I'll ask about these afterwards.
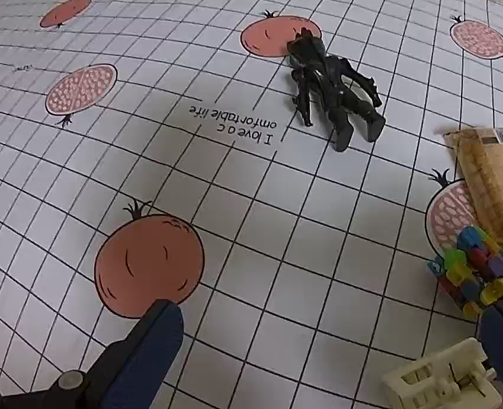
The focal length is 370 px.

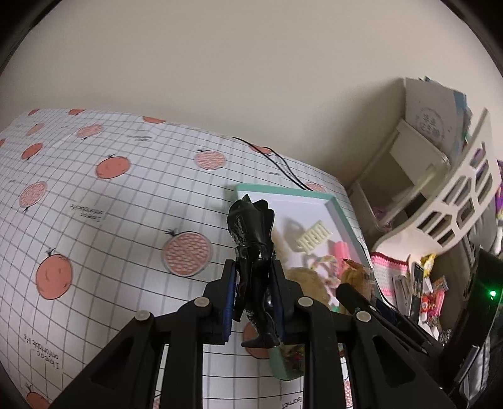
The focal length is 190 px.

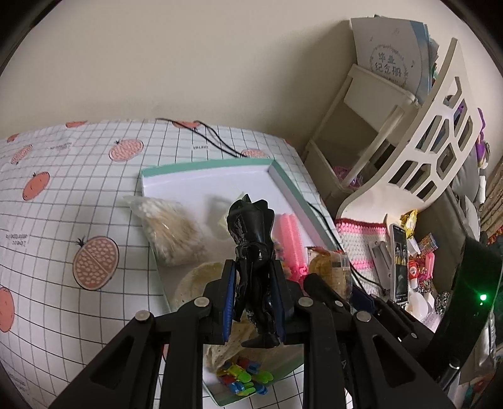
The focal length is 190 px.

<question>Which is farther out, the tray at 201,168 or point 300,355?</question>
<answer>the tray at 201,168</answer>
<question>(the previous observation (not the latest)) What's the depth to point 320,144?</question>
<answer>~50.9 cm</answer>
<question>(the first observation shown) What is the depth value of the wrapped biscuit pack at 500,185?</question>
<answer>~17.8 cm</answer>
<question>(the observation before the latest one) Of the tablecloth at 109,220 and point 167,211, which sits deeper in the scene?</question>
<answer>point 167,211</answer>
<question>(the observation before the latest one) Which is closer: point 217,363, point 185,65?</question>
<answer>point 217,363</answer>
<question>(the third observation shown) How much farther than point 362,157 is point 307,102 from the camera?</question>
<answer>~9.2 cm</answer>
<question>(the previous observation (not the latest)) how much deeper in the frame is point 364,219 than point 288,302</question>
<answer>~42.8 cm</answer>
